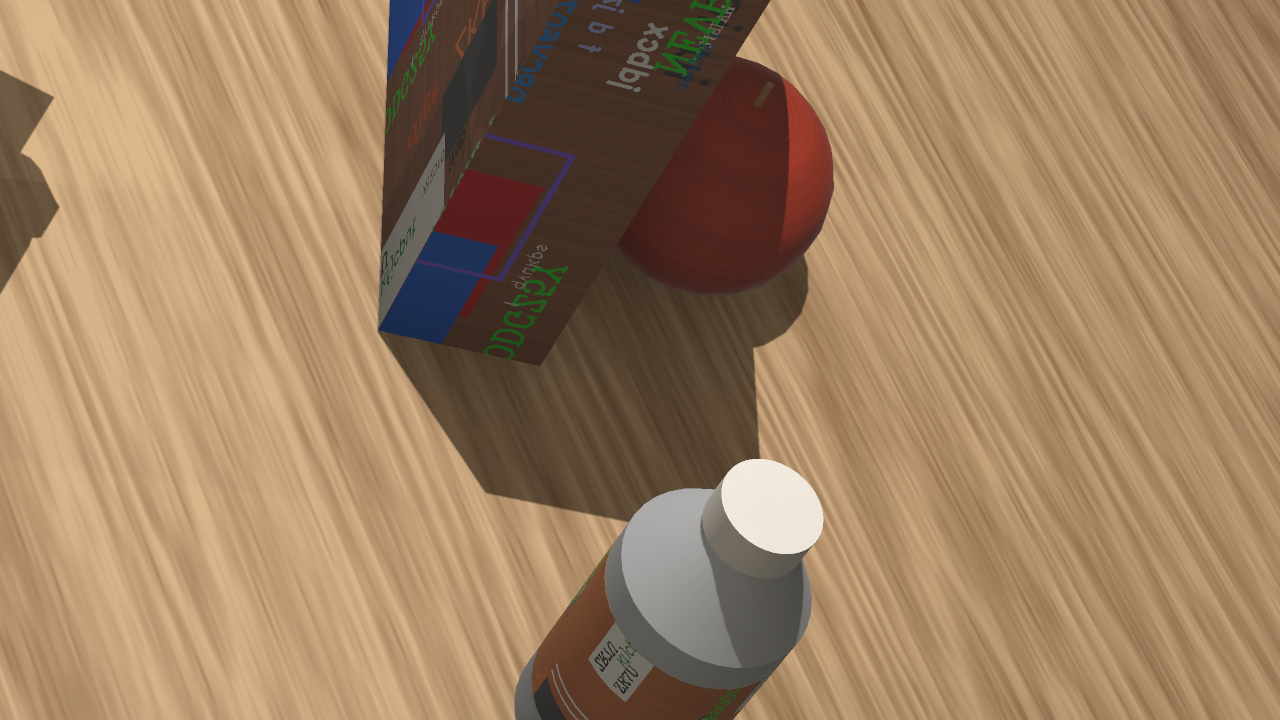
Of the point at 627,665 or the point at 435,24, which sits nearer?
the point at 627,665

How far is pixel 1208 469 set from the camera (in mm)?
1049

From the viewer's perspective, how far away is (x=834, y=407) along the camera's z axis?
3.272 ft

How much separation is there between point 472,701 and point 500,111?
0.173 metres

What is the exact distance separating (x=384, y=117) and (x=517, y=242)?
0.110 m

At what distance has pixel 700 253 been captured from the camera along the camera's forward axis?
0.955 metres

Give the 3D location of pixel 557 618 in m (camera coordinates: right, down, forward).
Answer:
(-0.025, 0.078, 0.904)

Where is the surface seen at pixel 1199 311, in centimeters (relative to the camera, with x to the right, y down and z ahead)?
(20.5, -1.8, 109.4)

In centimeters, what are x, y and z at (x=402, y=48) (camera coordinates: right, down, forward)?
(-7.9, -10.4, 99.1)

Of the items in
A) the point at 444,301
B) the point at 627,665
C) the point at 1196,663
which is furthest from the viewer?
the point at 1196,663

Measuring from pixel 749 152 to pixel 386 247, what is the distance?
0.120 meters

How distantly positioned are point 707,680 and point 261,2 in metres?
0.315

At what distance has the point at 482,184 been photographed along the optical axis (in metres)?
0.884

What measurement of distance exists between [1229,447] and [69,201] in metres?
0.417

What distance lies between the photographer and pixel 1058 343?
3.465 ft

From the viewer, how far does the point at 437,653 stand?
2.888ft

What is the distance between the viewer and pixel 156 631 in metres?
0.848

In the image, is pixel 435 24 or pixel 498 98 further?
pixel 435 24

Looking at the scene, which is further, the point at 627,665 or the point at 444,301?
the point at 444,301

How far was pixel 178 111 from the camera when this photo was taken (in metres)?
0.961

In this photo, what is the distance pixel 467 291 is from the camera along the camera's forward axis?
925 mm

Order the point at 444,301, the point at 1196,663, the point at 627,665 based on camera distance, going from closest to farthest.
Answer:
1. the point at 627,665
2. the point at 444,301
3. the point at 1196,663

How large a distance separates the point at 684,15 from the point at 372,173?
18.4cm
